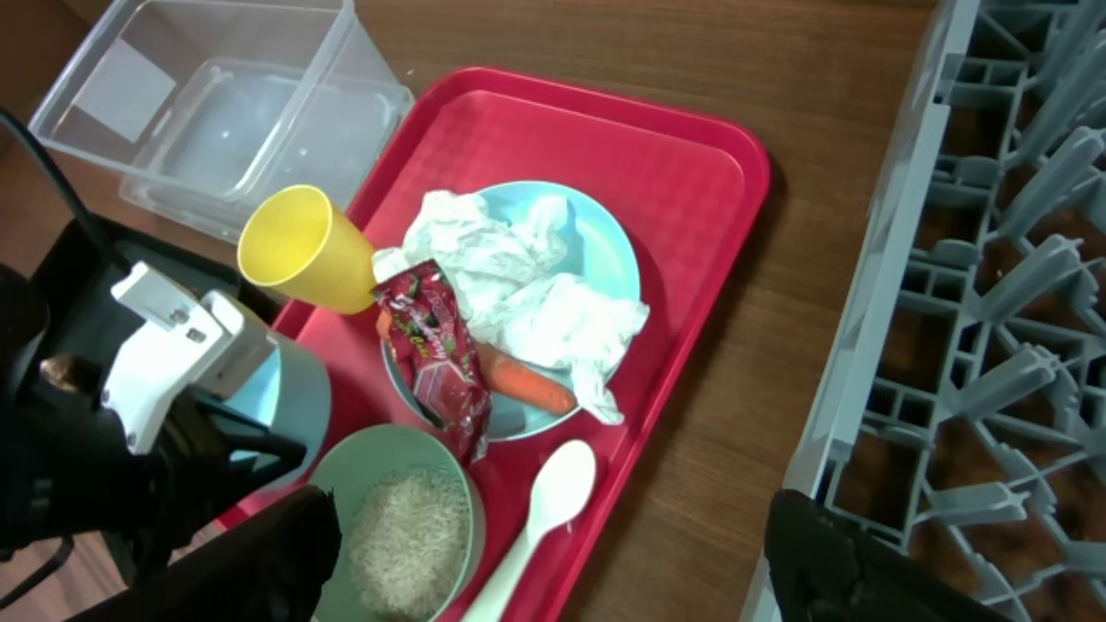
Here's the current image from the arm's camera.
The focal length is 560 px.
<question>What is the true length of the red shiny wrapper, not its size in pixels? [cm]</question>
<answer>12.2 cm.</answer>
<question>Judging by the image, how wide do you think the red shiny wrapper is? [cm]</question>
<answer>5.0 cm.</answer>
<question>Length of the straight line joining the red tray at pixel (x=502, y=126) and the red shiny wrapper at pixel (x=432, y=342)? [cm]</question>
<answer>20.3 cm.</answer>
